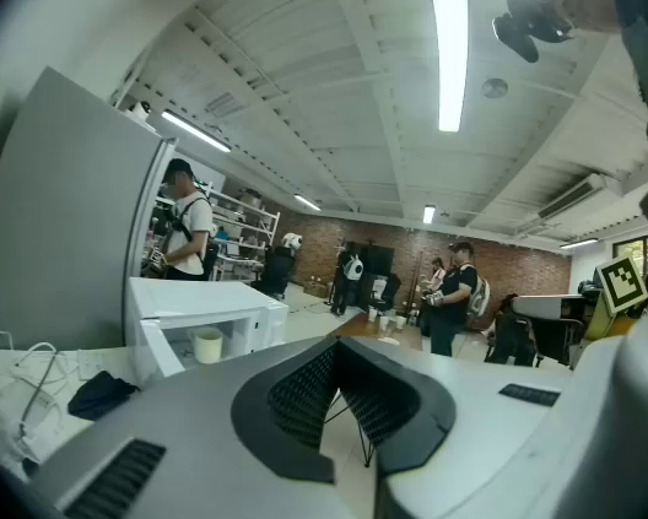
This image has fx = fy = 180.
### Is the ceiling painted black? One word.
No

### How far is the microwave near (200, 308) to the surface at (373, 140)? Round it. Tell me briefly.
9 feet or so.

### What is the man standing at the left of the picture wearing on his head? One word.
Cap

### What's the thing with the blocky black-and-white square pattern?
It's a fiducial marker, like an ArUco tag.

